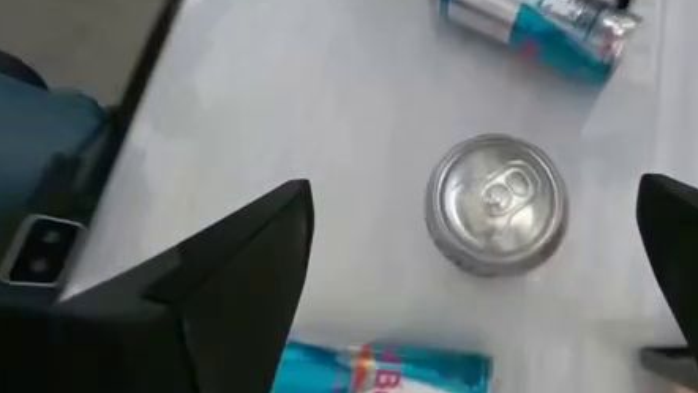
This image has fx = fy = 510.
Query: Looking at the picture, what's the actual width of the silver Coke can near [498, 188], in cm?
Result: My estimate is 6.1 cm.
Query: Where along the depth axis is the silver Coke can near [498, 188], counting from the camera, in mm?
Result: It's 224 mm away.
